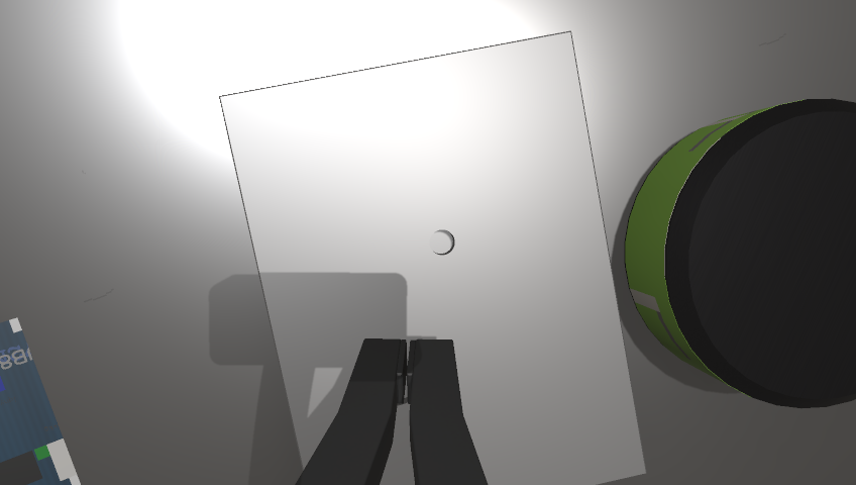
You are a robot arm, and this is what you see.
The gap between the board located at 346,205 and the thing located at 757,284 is 0.6 centimetres.
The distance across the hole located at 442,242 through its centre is 0.8 centimetres.
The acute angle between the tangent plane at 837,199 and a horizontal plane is 0 degrees.
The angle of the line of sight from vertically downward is 5 degrees.
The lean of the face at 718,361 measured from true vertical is 46 degrees.
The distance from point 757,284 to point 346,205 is 11.4 centimetres.
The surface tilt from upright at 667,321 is 0 degrees.
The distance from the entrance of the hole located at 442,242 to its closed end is 0.5 centimetres.
